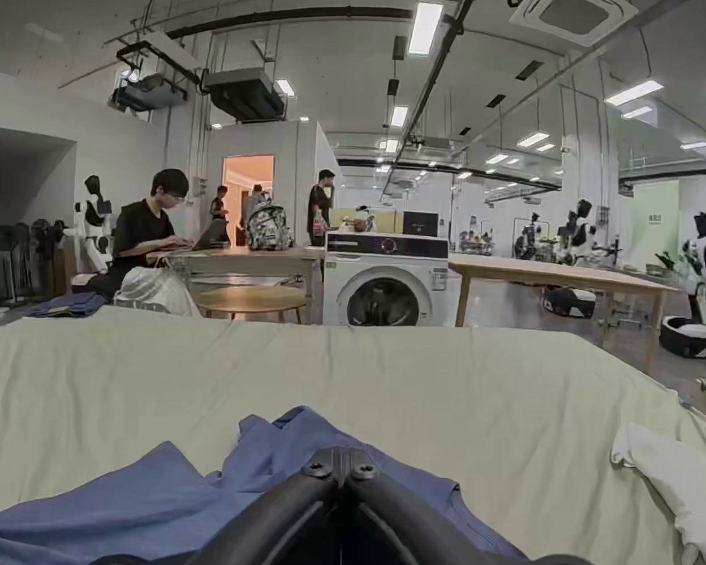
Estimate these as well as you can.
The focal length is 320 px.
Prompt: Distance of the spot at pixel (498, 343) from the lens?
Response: 0.85 metres

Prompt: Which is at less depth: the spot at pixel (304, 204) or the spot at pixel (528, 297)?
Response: the spot at pixel (528, 297)

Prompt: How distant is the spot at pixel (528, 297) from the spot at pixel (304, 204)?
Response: 4.65 metres

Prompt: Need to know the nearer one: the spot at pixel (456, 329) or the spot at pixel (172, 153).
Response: the spot at pixel (456, 329)

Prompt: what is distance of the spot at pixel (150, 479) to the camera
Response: 0.29 metres

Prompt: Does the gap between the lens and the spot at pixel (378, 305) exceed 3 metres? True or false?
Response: false

